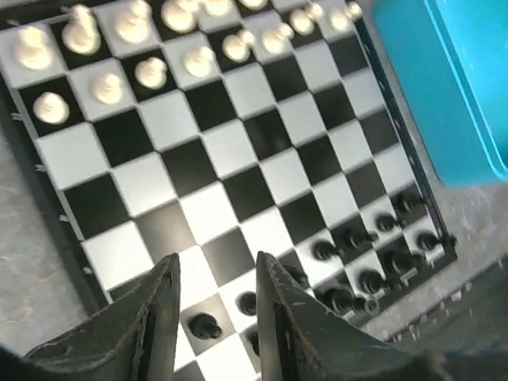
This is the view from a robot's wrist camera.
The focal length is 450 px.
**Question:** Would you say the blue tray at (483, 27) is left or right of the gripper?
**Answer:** right

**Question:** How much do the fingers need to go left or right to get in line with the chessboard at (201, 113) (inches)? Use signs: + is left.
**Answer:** +0.4

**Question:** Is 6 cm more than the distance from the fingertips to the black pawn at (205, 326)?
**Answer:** no

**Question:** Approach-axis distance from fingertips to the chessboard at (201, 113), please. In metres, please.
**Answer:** 0.156

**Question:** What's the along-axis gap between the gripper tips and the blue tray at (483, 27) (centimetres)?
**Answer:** 32.8

